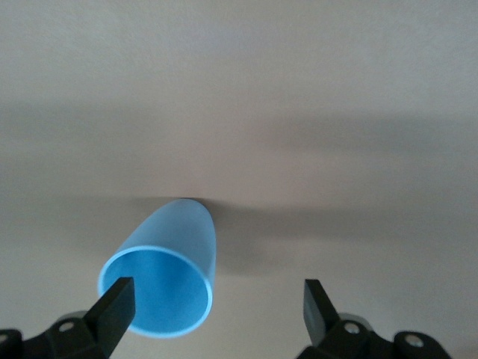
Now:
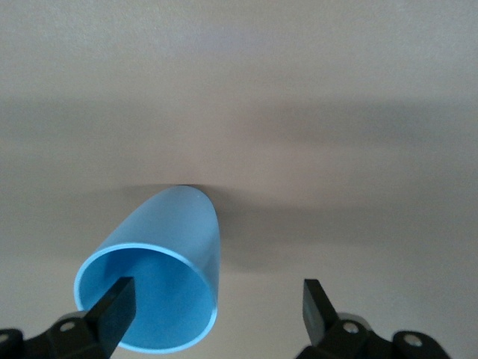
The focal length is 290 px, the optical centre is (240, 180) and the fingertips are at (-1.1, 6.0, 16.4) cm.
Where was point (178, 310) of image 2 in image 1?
[180, 301]
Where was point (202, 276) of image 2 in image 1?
[200, 272]
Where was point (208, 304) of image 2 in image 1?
[205, 296]
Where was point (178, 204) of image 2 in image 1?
[181, 214]
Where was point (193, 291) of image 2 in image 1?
[193, 285]
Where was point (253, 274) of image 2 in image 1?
[248, 277]
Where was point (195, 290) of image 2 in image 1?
[194, 284]
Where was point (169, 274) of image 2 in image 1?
[173, 272]
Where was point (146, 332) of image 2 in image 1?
[152, 319]
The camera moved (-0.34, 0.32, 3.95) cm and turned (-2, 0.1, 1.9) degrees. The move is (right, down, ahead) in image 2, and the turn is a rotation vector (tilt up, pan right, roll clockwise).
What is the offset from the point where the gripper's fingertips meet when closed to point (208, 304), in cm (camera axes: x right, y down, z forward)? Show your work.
In image 1: (205, 296)
Lens distortion: small
With the camera's turn undone = (205, 296) rotated by (2, -0.1, -1.9) degrees = (209, 286)
Disparity in y = 286 - 304 = -18 px
Pixels from centre = 286 - 180 = 106 px
Depth = (focal length * move down - pixels from centre * move ahead) / disparity = (290 * 0.32 - 106 * 3.95) / (-18) = (92.8 - 418.7) / (-18) = -325.9 / (-18) = 18.1 cm
Right of the camera = (x - centre x) * depth / focal length = (208 - 240) * 18.1 / 290 = -2.0 cm
Down from the camera = (y - centre y) * depth / focal length = (304 - 180) * 18.1 / 290 = 7.7 cm
Offset = (right, down, depth) - fingertips = (-2.0, 7.7, 18.1) - (-1.1, 6.0, 16.4) = (-0.9, 1.7, 1.7) cm
Between the fingers? no
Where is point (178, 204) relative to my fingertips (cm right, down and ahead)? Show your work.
In image 1: (181, 214)
Lens distortion: small
With the camera's turn undone = (181, 214) rotated by (2, -0.1, -1.9) degrees = (182, 206)
Disparity in x = 182 - 178 = 4 px, too small to triangulate
Estimated depth: about 19.7 cm
Right of the camera = (x - centre x) * depth / focal length = (178 - 240) * 19.7 / 290 = -4.2 cm
Down from the camera = (y - centre y) * depth / focal length = (204 - 180) * 19.7 / 290 = 1.6 cm
Offset = (right, down, depth) - fingertips = (-4.2, 1.6, 19.7) - (-1.1, 6.0, 16.4) = (-3.1, -4.4, 3.3) cm
Between the fingers? no
